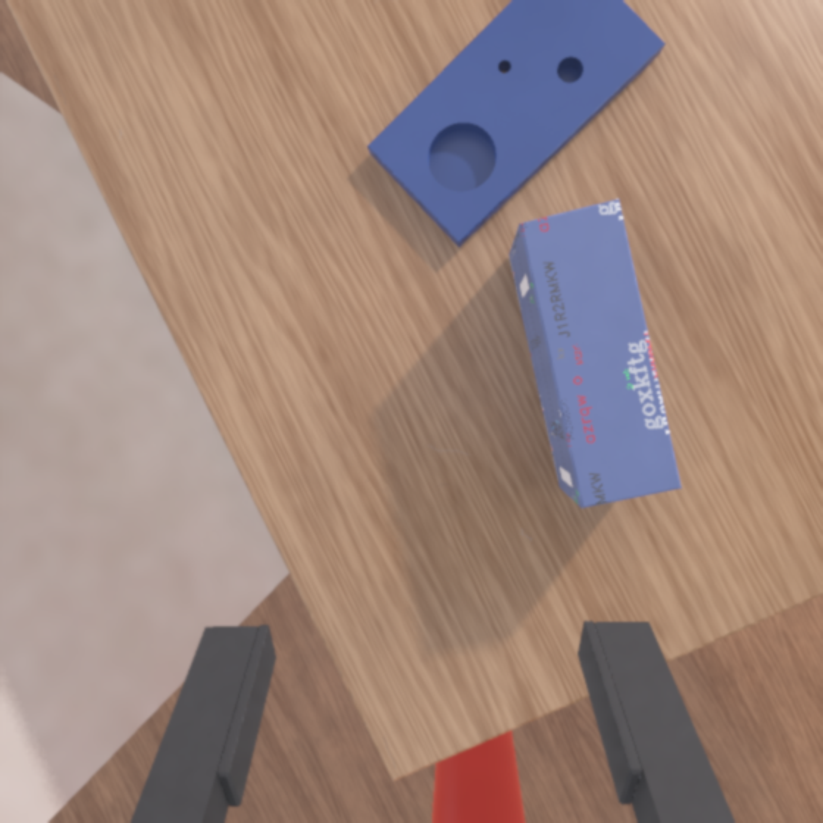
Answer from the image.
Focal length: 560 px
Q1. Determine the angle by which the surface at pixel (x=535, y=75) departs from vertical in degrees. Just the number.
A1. 90

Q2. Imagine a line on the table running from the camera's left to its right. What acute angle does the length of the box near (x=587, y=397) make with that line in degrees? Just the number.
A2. 77

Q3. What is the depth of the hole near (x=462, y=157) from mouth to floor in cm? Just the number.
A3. 0.7

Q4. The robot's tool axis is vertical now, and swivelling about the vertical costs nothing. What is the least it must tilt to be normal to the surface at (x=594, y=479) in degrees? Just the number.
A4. 0

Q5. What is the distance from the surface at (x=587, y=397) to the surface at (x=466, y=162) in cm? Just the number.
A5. 11.8

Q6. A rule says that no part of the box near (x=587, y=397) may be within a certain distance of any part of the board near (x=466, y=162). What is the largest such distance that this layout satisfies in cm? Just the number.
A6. 1.7

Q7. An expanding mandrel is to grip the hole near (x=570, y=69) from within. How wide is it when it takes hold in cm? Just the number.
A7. 1.1

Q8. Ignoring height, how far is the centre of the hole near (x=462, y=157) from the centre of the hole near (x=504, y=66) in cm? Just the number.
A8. 4.0

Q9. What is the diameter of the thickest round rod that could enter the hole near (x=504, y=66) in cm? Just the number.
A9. 0.5

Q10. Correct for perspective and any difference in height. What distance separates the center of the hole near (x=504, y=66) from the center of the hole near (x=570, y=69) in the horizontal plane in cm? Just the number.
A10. 2.7

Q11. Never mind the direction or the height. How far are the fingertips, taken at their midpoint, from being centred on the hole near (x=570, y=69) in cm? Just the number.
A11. 19.1

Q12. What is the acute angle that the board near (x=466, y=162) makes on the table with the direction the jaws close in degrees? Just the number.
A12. 42

